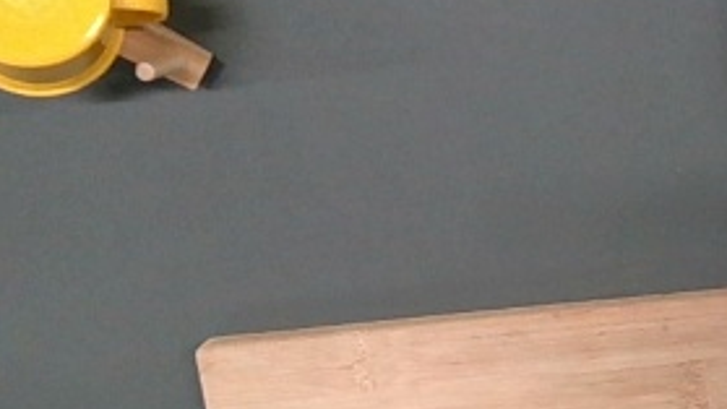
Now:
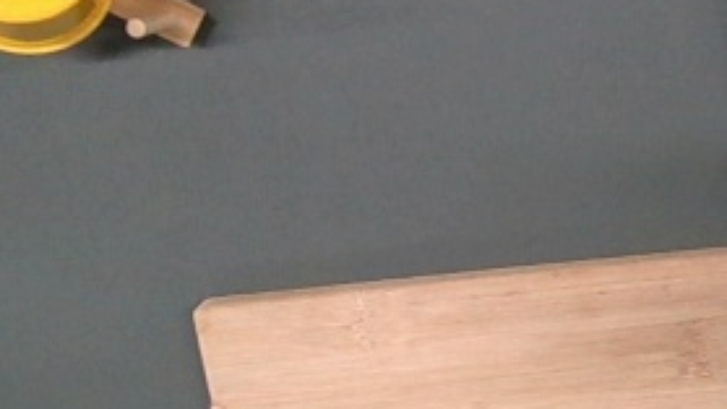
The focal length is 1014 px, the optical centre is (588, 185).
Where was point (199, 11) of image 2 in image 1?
[207, 54]
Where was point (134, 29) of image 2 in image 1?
[143, 72]
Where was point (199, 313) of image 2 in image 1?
[201, 353]
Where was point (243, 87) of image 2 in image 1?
[249, 128]
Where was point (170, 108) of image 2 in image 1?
[177, 149]
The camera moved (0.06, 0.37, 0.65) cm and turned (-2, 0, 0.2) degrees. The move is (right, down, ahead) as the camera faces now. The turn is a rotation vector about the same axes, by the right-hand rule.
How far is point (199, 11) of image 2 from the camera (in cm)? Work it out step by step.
In image 1: (207, 54)
Lens distortion: small
Corrected for the turn = (207, 54) rotated by (2, 0, -0.2) degrees = (205, 19)
Parallax in y = 19 - 11 = 8 px, too small to triangulate
Depth by eye ~ 52.1 cm
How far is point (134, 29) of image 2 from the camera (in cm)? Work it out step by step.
In image 1: (143, 72)
Lens distortion: small
Corrected for the turn = (143, 72) rotated by (2, 0, -0.2) degrees = (141, 38)
Parallax in y = 38 - 29 = 9 px, too small to triangulate
Depth by eye ~ 49.2 cm
